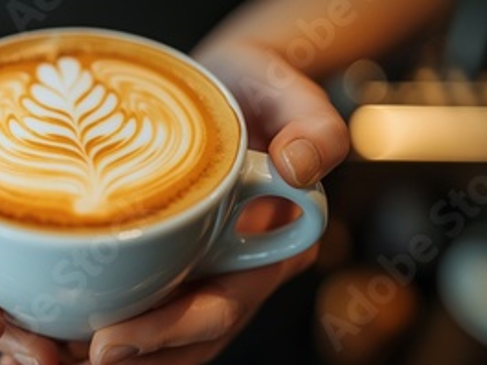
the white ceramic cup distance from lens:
16.2 inches
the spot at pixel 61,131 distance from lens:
17.7 inches
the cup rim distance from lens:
16.1 inches
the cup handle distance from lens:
18.3 inches
